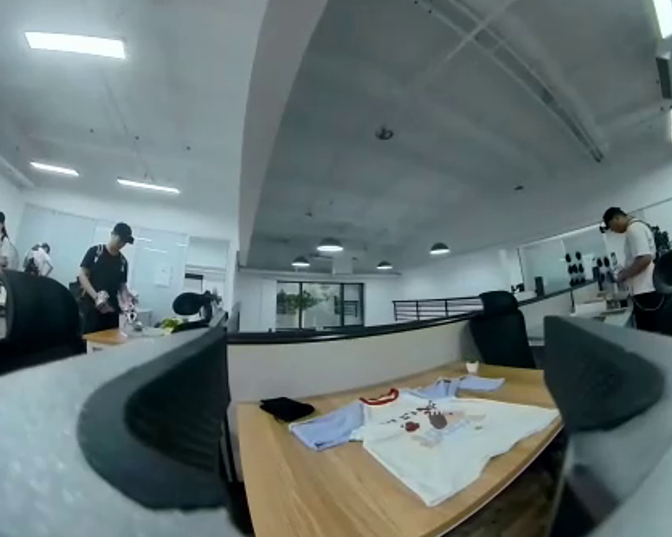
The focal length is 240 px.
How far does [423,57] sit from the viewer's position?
5.966 feet

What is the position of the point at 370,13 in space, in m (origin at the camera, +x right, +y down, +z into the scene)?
(0.192, -2.258, 1.423)

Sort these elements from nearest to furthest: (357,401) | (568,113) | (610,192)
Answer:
(357,401) < (568,113) < (610,192)

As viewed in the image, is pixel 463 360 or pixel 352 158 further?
pixel 352 158

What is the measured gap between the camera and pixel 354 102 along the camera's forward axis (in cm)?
263.0

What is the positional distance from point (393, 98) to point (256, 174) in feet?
6.534

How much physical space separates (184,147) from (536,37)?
17.812 ft

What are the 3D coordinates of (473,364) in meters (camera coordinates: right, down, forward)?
(0.663, 0.517, 1.107)

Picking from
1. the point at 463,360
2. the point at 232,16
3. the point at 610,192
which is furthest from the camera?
the point at 610,192

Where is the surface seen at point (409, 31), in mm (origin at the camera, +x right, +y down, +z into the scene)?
(602, -2240, 1541)

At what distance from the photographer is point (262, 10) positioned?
4.903ft

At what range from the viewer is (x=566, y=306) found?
7.043 feet

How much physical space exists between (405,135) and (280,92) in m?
2.820

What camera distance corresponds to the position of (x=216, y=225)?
520.3 centimetres

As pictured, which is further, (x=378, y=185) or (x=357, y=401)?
(x=378, y=185)

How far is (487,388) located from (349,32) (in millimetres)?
2938

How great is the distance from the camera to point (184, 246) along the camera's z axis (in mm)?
4894

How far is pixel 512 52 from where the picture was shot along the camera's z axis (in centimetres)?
129.6

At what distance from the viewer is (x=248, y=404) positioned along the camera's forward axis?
37.15 inches

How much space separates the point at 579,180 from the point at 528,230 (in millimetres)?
1680

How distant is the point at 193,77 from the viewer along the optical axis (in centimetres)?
235.2

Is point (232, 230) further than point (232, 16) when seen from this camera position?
Yes

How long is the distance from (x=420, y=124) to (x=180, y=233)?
16.649 ft
